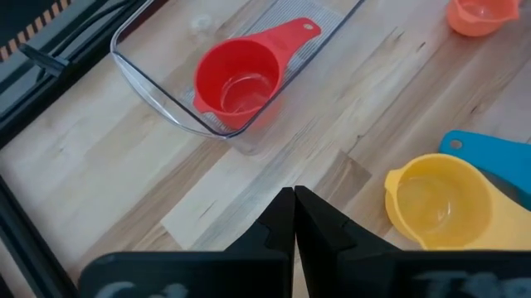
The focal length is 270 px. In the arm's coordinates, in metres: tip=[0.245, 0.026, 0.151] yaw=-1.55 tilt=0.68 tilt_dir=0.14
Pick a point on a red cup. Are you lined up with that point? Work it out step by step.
Red cup: at (241, 70)
Spot straight below the gripper: (295, 223)
Error right in the picture ≈ -0.056 m
Error up in the picture ≈ 0.169 m
Picture right, in the arm's axes = (cos(yaw), sin(yaw)) = (cos(-1.55), sin(-1.55)) = (0.021, -1.000)
Picture up, in the arm's axes = (-sin(yaw), cos(yaw)) = (1.000, 0.021)
Move = error right · picture right + error up · picture up = -0.056 · (0.021, -1.000) + 0.169 · (1.000, 0.021) = (0.168, 0.060) m
Target = tip + move = (0.245, 0.026) + (0.168, 0.060) = (0.413, 0.086) m
Length of the move = √(0.168² + 0.060²) = 0.178 m
Lined up (within 0.02 m)? 0.178 ≥ 0.02, so no
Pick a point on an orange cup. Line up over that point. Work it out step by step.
Orange cup: at (476, 16)
Spot straight below the gripper: (295, 223)
Error right in the picture ≈ 0.191 m
Error up in the picture ≈ 0.201 m
Picture right, in the arm's axes = (cos(yaw), sin(yaw)) = (cos(-1.55), sin(-1.55)) = (0.021, -1.000)
Picture up, in the arm's axes = (-sin(yaw), cos(yaw)) = (1.000, 0.021)
Move = error right · picture right + error up · picture up = 0.191 · (0.021, -1.000) + 0.201 · (1.000, 0.021) = (0.205, -0.187) m
Target = tip + move = (0.245, 0.026) + (0.205, -0.187) = (0.450, -0.161) m
Length of the move = √(0.205² + (-0.187)²) = 0.277 m
Lined up before moving (within 0.02 m)? 0.277 ≥ 0.02, so no
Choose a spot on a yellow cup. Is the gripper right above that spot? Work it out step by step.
Yellow cup: at (450, 211)
Spot straight below the gripper: (295, 223)
Error right in the picture ≈ 0.145 m
Error up in the picture ≈ 0.009 m
Picture right, in the arm's axes = (cos(yaw), sin(yaw)) = (cos(-1.55), sin(-1.55)) = (0.021, -1.000)
Picture up, in the arm's axes = (-sin(yaw), cos(yaw)) = (1.000, 0.021)
Move = error right · picture right + error up · picture up = 0.145 · (0.021, -1.000) + 0.009 · (1.000, 0.021) = (0.012, -0.145) m
Target = tip + move = (0.245, 0.026) + (0.012, -0.145) = (0.257, -0.119) m
Length of the move = √(0.012² + (-0.145)²) = 0.145 m
Lined up (within 0.02 m)? 0.145 ≥ 0.02, so no
